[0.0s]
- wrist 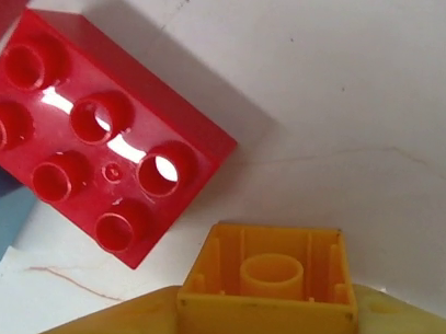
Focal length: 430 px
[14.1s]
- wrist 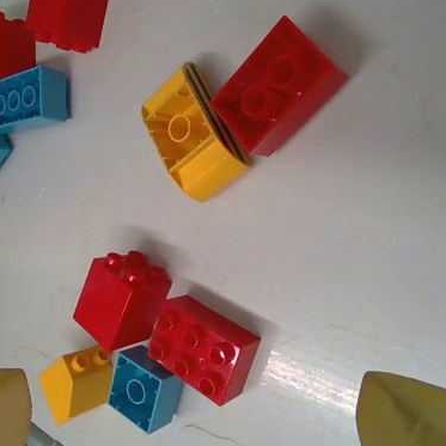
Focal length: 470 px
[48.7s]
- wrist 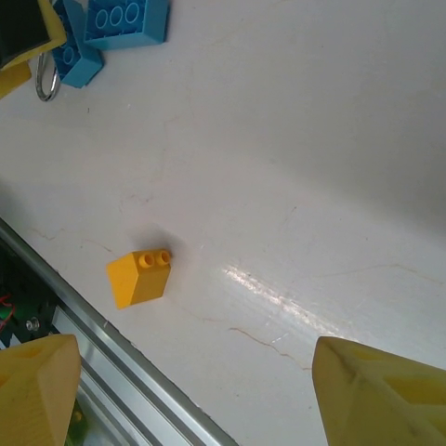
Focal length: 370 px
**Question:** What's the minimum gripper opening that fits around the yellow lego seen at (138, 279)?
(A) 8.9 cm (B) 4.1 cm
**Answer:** (B)

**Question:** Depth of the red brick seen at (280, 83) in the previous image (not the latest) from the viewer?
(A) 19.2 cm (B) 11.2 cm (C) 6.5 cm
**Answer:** (A)

